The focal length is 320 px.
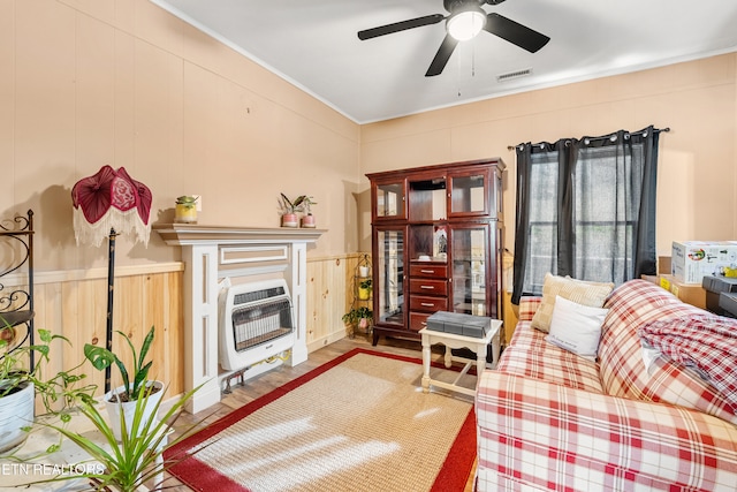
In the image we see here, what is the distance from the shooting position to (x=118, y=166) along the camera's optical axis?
1981mm

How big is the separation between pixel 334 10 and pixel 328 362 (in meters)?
2.90

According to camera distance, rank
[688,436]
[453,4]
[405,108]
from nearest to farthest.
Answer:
[688,436], [453,4], [405,108]

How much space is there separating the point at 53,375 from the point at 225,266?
112 cm

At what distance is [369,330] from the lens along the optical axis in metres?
3.95

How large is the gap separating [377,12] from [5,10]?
1990 millimetres

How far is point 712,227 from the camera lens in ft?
8.86

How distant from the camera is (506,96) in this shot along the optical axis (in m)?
3.43

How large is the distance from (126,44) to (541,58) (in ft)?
10.3

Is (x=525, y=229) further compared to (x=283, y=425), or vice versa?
(x=525, y=229)

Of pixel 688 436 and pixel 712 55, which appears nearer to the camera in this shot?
pixel 688 436

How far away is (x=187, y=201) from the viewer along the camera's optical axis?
217cm

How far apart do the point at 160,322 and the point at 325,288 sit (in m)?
1.73

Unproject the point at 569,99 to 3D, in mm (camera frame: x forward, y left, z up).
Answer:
(3162, -1969, 1433)

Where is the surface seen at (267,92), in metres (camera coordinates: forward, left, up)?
(2.95, 0.92, 1.40)

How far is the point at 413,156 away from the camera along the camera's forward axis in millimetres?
3982

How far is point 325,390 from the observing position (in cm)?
257

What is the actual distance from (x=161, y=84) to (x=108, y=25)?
0.37 m

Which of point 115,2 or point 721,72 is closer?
point 115,2

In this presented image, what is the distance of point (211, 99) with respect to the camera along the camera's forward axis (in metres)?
2.48

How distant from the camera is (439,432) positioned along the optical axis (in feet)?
6.58

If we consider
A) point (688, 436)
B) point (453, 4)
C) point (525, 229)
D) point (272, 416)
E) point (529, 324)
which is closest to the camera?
point (688, 436)

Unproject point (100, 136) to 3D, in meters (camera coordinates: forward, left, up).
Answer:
(1.91, 1.58, 0.65)
